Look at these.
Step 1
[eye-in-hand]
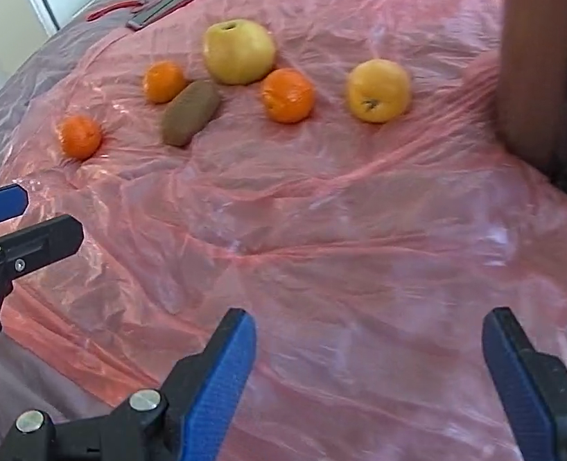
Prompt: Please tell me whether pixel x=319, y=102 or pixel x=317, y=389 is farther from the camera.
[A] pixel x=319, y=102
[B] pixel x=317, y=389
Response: A

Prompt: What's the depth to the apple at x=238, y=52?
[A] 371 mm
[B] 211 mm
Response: A

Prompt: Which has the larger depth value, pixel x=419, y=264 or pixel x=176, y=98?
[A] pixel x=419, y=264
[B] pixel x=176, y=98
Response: B

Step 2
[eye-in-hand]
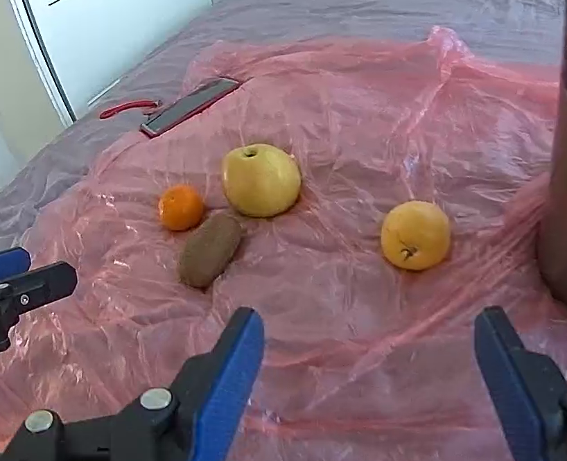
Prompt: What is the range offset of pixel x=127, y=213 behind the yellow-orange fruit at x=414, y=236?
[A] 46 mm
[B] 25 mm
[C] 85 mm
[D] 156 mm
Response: D

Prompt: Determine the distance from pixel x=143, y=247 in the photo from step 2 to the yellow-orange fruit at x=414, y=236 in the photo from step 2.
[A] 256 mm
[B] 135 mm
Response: A

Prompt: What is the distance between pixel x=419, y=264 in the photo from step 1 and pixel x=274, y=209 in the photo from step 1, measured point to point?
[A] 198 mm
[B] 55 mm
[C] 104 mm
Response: C

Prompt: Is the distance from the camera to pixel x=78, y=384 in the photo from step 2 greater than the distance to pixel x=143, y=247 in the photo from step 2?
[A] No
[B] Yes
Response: A

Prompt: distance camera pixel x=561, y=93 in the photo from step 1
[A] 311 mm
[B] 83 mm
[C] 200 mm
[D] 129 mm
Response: C

